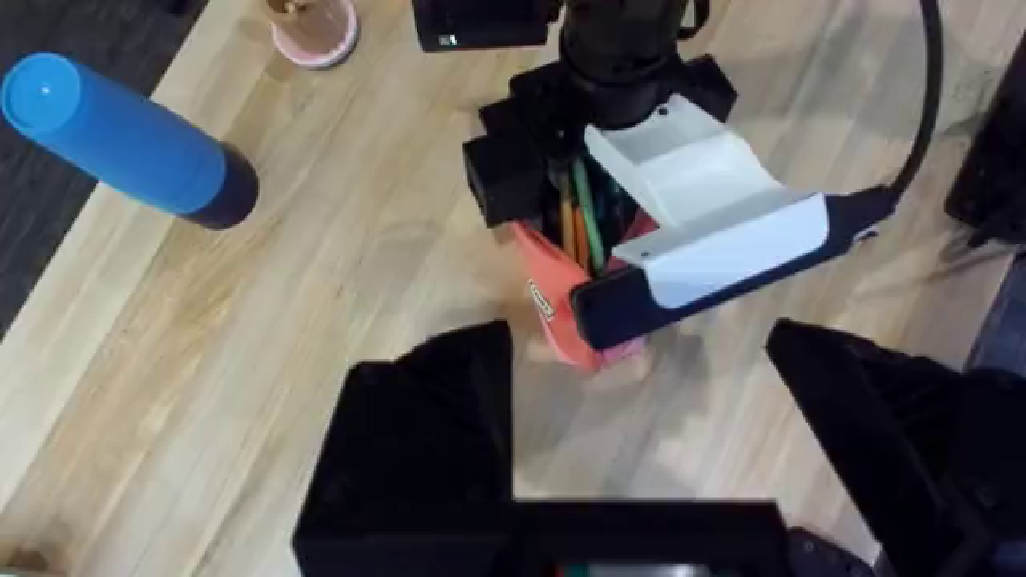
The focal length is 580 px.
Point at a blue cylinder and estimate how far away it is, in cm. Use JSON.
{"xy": [76, 112], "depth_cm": 35.5}
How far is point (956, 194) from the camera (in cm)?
49.9
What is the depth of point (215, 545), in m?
0.508
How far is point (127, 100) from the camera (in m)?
0.393
